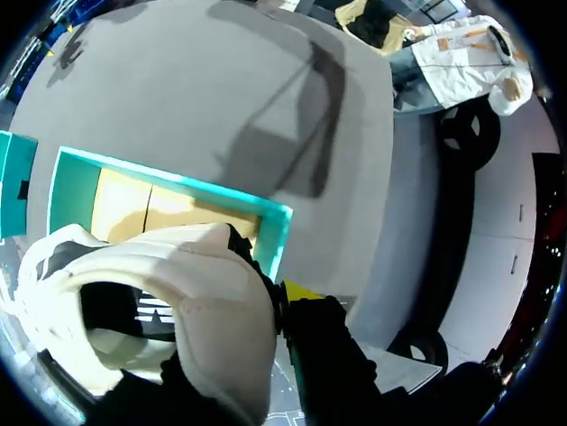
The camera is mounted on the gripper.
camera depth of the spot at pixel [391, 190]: 1.36 metres
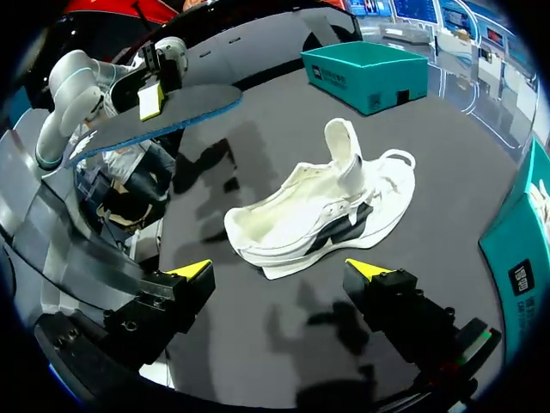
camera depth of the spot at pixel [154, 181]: 1.10 metres
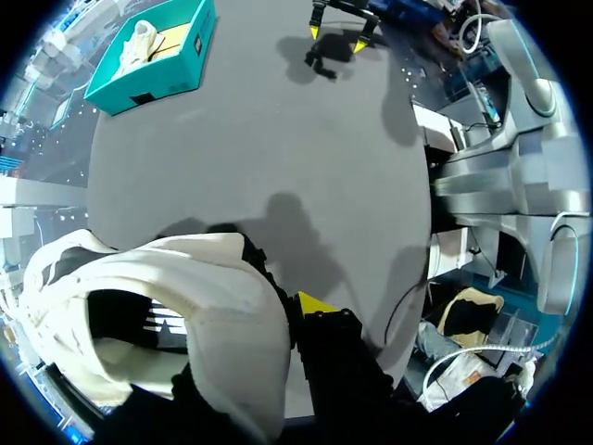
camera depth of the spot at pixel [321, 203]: 0.41 metres
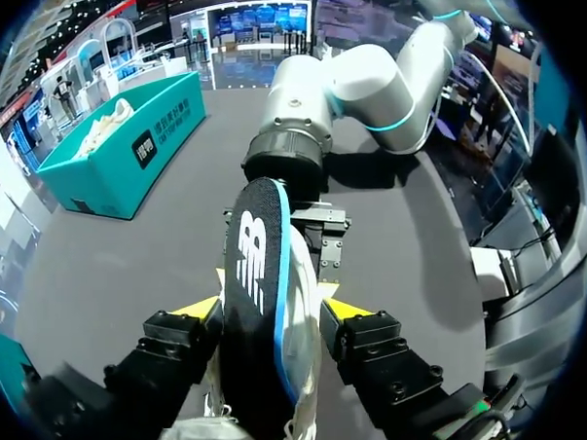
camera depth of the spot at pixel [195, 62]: 3.69 metres
